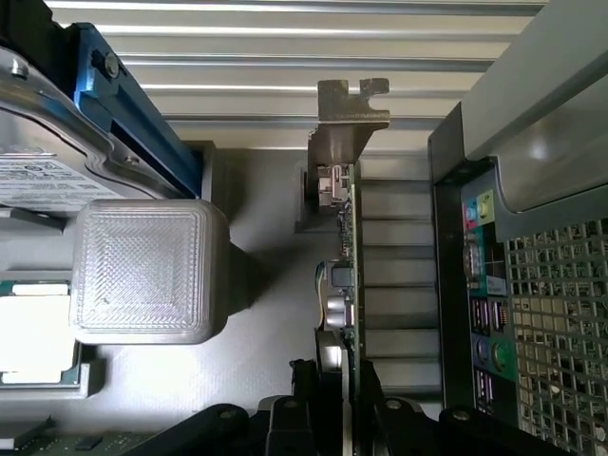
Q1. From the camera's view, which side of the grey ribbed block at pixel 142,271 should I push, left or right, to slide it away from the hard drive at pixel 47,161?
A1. left

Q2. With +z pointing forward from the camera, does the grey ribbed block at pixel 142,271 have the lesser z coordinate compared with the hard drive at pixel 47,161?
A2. yes

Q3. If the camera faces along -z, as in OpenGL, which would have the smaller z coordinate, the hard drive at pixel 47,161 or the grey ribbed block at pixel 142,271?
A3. the hard drive

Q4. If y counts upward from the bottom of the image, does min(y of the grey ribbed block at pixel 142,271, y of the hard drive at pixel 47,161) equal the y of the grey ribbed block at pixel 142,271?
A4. yes

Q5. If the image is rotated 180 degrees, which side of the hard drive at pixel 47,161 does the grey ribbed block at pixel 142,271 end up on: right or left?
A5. left

